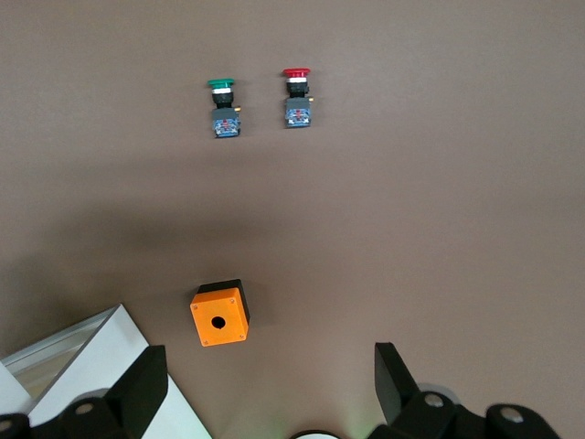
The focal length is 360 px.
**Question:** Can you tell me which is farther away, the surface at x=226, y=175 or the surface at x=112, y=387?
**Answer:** the surface at x=226, y=175

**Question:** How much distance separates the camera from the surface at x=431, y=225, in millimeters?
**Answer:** 569 millimeters

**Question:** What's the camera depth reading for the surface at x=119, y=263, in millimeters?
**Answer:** 585 millimeters

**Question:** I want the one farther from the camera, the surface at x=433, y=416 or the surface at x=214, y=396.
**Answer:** the surface at x=214, y=396

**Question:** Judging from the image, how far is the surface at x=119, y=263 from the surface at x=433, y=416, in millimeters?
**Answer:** 590 millimeters

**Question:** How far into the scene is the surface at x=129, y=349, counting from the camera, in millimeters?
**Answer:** 569 millimeters

